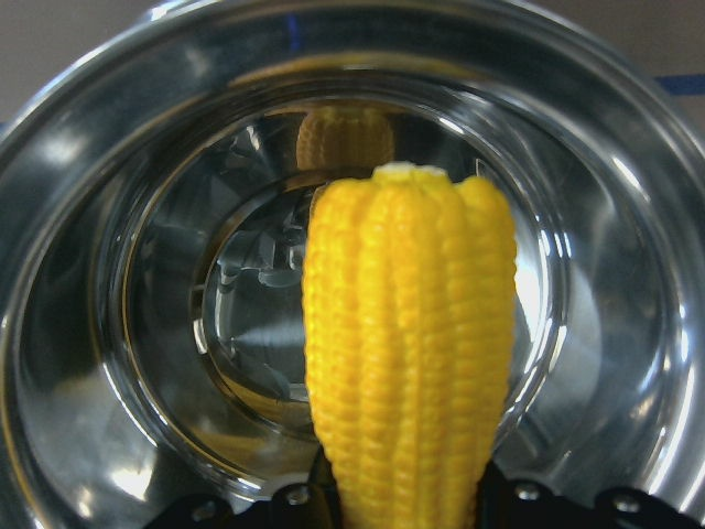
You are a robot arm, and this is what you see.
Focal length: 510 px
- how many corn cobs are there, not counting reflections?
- Just one
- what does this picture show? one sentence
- A yellow corn cob is held by a dark gripper over a shiny, round metal bowl or pot, which reflects it.
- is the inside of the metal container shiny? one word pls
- Yes
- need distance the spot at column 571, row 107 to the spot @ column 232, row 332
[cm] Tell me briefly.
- Around 16.3 cm, point to point.
